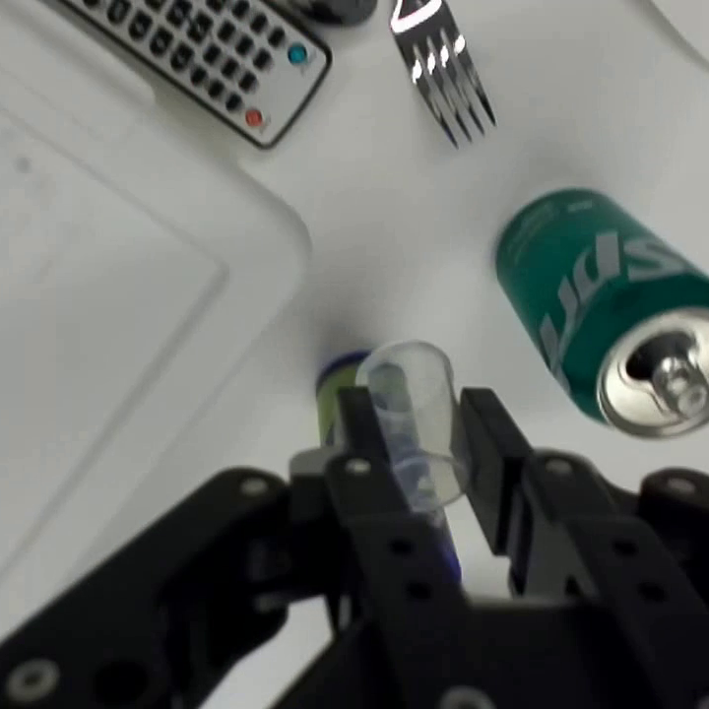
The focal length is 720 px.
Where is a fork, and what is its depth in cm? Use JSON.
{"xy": [445, 90], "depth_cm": 31.2}
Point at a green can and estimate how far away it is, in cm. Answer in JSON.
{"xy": [633, 321], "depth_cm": 24.5}
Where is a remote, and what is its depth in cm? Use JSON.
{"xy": [225, 47], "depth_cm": 28.8}
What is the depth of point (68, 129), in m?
0.205
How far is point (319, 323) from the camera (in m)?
0.371
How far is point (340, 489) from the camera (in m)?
0.121
